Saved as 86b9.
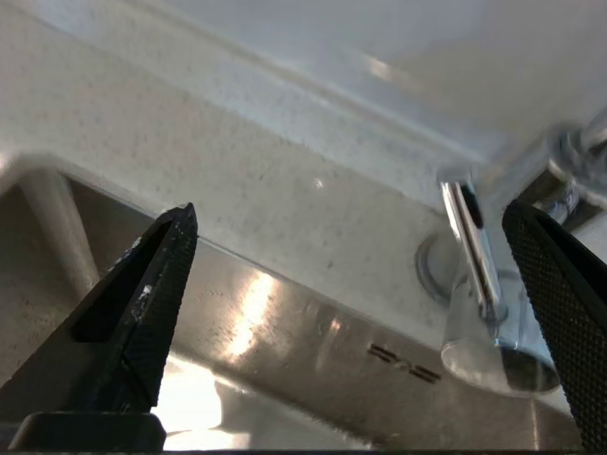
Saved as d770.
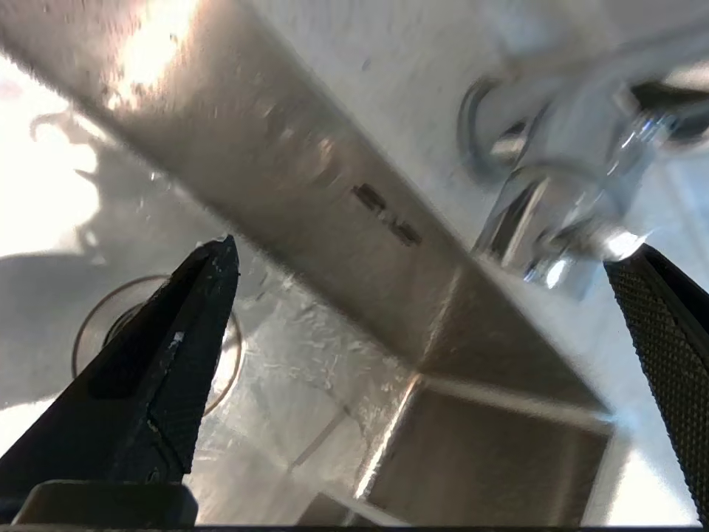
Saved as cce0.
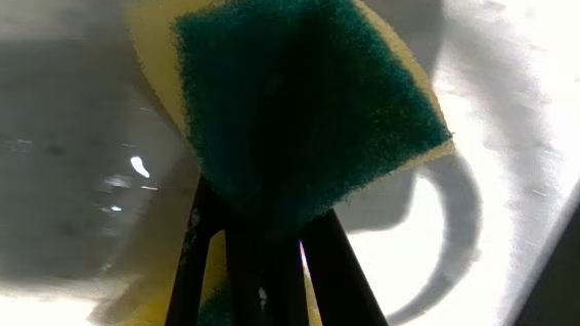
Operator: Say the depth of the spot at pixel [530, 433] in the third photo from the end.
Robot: That's 11 in.
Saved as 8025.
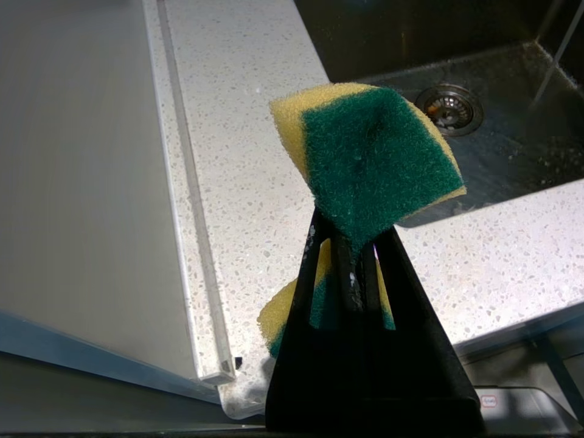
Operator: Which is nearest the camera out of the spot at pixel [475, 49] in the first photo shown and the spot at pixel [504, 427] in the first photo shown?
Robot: That's the spot at pixel [475, 49] in the first photo shown.
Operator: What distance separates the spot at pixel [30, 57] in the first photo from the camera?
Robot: About 11 in from the camera.
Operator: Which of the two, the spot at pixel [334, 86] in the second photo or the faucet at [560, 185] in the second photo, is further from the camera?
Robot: Probably the spot at pixel [334, 86] in the second photo.
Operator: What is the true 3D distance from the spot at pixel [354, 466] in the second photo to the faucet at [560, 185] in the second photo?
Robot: It comes to 15 in.
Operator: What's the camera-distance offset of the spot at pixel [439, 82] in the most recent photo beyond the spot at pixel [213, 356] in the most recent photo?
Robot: 18 in more distance.
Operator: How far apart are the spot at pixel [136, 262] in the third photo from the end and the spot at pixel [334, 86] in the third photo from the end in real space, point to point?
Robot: approx 9 in
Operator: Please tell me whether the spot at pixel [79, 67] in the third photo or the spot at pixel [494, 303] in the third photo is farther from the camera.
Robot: Probably the spot at pixel [494, 303] in the third photo.
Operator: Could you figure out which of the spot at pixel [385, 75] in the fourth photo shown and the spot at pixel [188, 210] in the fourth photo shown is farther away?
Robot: Farther: the spot at pixel [385, 75] in the fourth photo shown
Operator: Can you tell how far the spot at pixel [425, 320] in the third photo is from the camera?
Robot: Estimated at 7 in.
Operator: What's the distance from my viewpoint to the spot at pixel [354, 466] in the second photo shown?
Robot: 18 in from the camera.
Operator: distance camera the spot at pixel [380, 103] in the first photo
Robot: Roughly 10 in from the viewpoint.
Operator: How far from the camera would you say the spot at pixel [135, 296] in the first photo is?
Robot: I'd estimate 3 in.
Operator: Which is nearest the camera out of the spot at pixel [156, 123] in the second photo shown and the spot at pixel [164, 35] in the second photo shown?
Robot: The spot at pixel [164, 35] in the second photo shown is in front.
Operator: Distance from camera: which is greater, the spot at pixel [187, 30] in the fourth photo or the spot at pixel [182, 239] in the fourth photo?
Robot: The spot at pixel [187, 30] in the fourth photo is further away.
